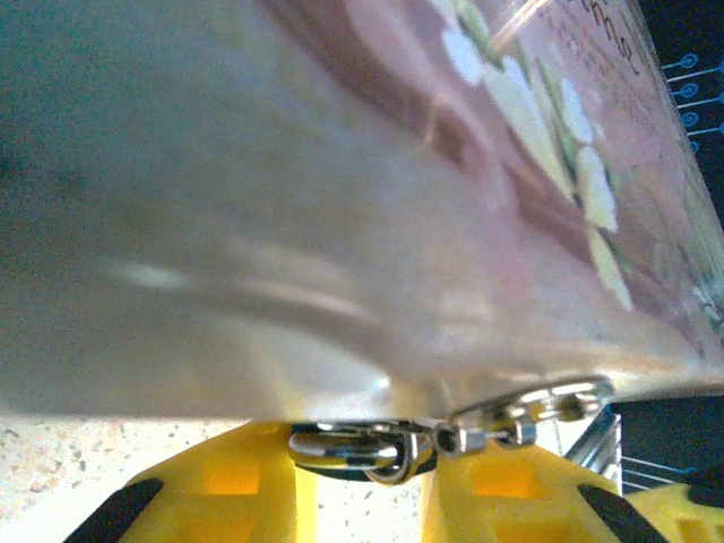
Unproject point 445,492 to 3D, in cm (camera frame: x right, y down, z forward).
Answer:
(1.1, 3.0, 6.0)

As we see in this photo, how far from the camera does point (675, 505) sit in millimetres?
139

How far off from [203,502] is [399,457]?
0.100 ft

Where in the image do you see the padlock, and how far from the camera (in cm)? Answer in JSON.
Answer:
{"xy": [352, 447], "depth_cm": 7.0}

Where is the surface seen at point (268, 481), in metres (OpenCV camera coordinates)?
(-0.014, 0.032, 0.067)

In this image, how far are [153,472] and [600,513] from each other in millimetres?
62

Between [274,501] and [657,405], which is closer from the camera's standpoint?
[274,501]

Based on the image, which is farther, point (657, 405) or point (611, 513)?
point (657, 405)

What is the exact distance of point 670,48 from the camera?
568mm

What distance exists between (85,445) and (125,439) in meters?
0.011

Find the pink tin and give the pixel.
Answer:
(341, 204)

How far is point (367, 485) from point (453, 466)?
17.6 centimetres

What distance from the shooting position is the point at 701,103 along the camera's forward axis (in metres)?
0.549

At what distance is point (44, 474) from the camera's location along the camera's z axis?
122 millimetres

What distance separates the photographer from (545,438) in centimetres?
41.5

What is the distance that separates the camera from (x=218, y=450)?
0.071m

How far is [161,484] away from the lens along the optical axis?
0.061 m

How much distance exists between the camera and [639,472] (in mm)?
605
